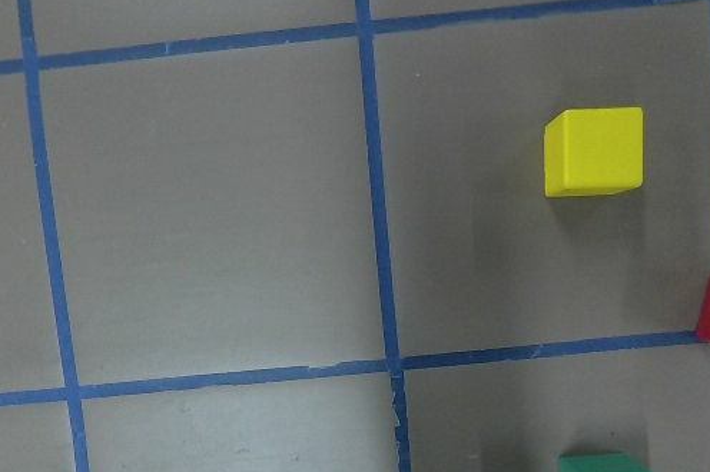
Question: width of the yellow cube near 594,146?
Answer: I'd estimate 0.061 m.

